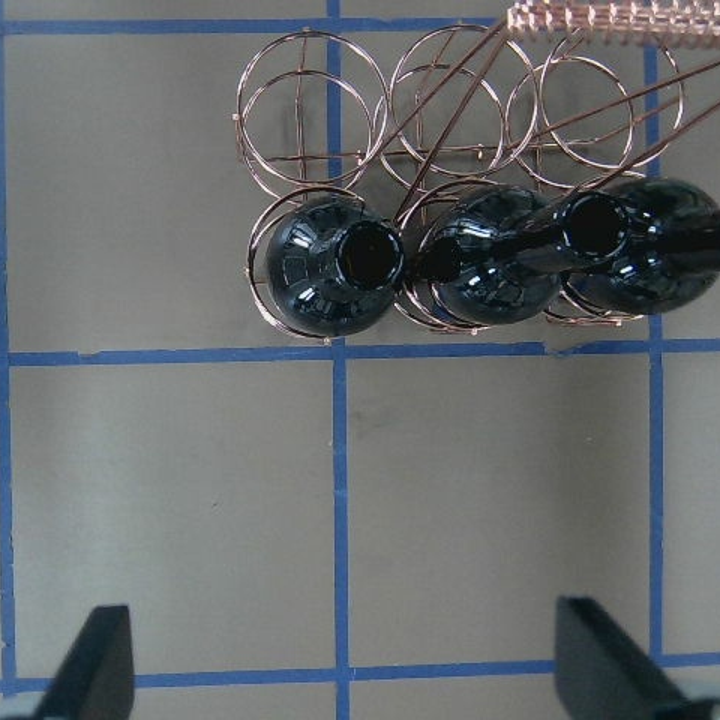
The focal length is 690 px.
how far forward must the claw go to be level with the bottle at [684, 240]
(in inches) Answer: 6 in
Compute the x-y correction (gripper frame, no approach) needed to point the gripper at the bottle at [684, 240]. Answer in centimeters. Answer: right by 17 cm, then up by 10 cm
